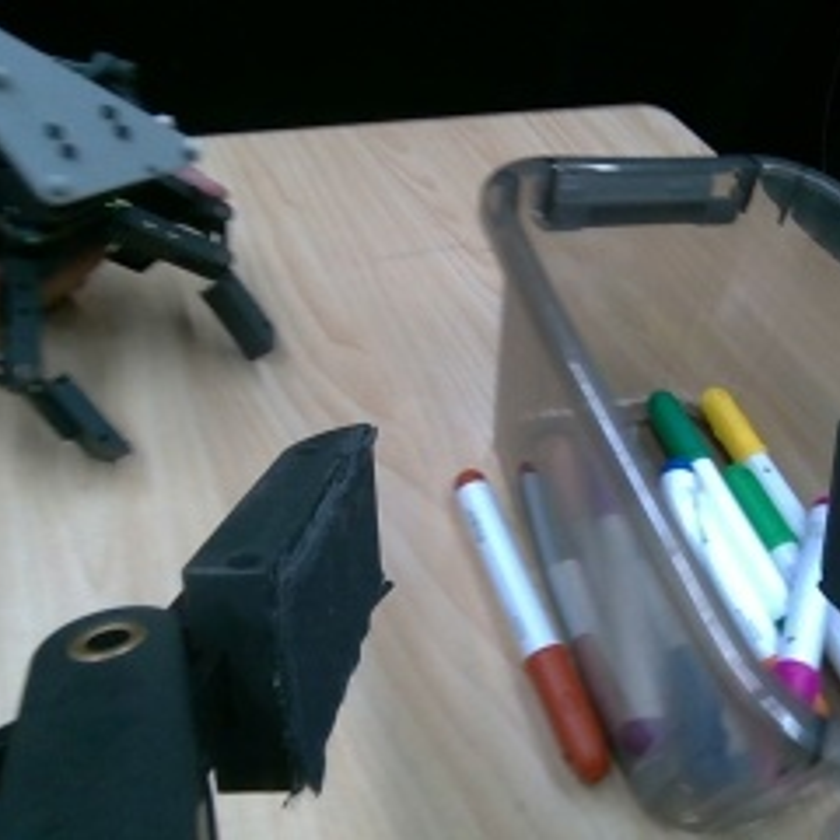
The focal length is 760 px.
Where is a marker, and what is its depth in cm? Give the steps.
Position in the image: (540, 649)
Edges: (462, 475), (600, 777)
Apparent size = √((600 - 462)² + (777 - 475)²) = 332 px
Real size ≈ 13.1 cm
Depth = focal length × real size / apparent size = 760 × 13.1 / 332 = 30.0 cm
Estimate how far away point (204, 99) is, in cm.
114.8
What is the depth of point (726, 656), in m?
0.17
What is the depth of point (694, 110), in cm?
159.5
